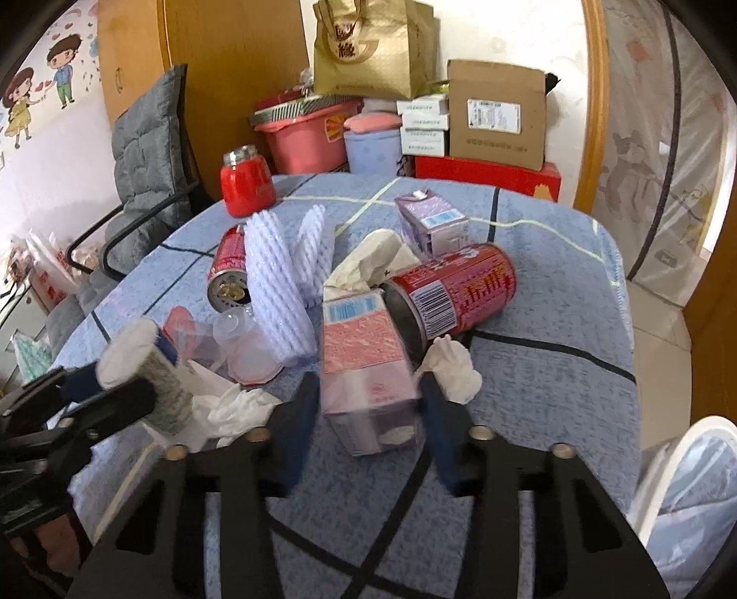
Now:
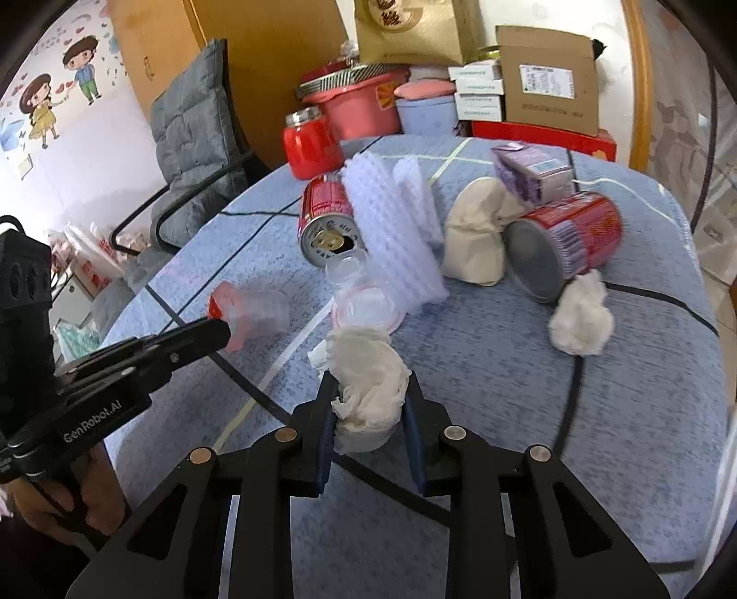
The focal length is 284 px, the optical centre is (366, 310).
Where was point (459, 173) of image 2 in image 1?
[373, 218]
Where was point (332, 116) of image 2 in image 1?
[281, 146]
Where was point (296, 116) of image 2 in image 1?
[233, 155]
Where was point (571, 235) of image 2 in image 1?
[437, 296]
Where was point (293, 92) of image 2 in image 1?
[247, 120]
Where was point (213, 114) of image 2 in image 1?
[164, 143]
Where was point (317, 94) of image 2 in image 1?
[268, 123]
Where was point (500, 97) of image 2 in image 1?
[444, 132]
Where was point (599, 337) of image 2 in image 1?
[459, 397]
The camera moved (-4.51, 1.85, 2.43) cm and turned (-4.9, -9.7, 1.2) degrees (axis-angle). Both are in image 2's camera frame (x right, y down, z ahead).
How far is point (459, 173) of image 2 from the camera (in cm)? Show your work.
Same point in image 1: (373, 218)
Lens distortion: too large to triangulate
Depth by eye ≈ 27.7 cm
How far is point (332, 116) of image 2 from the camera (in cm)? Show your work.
Same point in image 1: (281, 146)
Lens distortion: too large to triangulate
Depth by eye ≈ 66.6 cm
